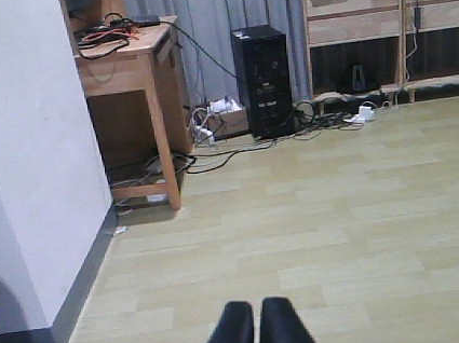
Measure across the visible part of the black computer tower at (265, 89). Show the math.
Physical size ≈ 65.6 cm
Opposite edges: (256, 26), (273, 137)
Size in the image = sqrt((273 - 256)^2 + (137 - 26)^2) = 112 px
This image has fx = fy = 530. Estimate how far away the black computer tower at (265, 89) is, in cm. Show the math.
Distance from the camera = focal length * physical size / size in the image = 530 * 65.6 / 112 = 310.4 cm
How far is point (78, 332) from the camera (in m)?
1.67
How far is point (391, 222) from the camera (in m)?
2.07
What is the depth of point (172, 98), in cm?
299.3
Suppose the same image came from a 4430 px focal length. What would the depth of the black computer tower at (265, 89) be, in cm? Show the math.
Distance from the camera = focal length * physical size / size in the image = 4430 * 65.6 / 112 = 2594.7 cm
